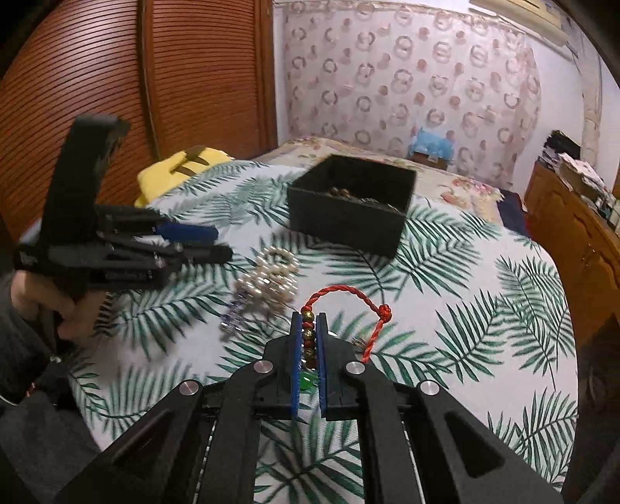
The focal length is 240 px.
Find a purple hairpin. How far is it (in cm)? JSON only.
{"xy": [237, 310], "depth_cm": 20.0}
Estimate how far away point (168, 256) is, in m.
0.139
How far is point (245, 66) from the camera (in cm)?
92.6
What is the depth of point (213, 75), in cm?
79.4
